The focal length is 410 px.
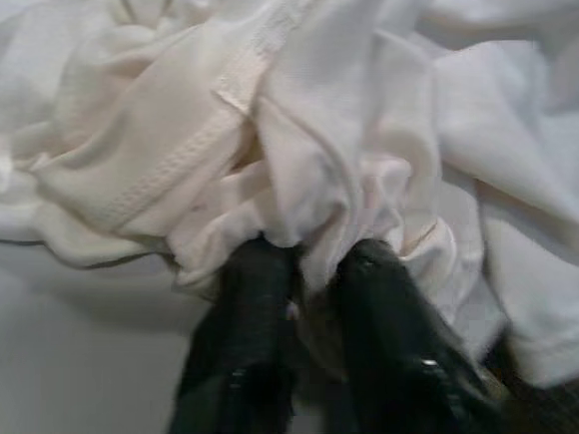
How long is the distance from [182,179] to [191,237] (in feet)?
0.04

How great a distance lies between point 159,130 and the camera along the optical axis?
0.09 meters

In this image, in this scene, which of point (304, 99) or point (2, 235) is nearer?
point (304, 99)

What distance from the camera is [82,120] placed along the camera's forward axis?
0.334 feet

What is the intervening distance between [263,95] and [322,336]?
5.0 centimetres

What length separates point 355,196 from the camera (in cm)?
7.7

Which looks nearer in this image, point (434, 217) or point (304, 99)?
point (304, 99)

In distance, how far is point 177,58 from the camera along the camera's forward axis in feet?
0.28

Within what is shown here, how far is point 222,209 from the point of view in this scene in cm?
8.9

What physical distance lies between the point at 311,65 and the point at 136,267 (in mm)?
61

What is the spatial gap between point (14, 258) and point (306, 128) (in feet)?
0.25

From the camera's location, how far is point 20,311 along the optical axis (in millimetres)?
88

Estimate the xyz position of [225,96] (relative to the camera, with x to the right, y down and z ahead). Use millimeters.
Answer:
(-14, -25, 84)

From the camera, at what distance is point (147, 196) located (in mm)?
91

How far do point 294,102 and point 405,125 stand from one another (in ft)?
0.12

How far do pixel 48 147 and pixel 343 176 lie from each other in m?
0.08

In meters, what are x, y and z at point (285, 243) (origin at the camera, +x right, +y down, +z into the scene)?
(-0.001, 0.005, 0.077)

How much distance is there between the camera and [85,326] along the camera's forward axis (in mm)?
88

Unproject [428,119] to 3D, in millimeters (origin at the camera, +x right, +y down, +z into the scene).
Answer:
(33, -24, 99)

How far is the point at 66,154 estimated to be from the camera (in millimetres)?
99
